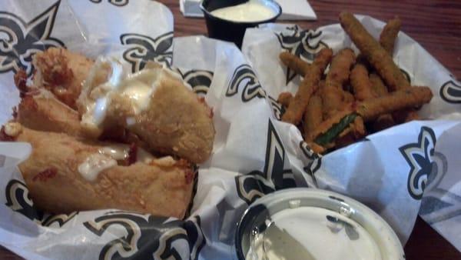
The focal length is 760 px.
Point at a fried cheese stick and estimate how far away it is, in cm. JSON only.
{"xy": [151, 113], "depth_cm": 46.2}
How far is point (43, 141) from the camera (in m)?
0.46
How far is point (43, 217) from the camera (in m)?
0.45
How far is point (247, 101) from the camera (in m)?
0.51
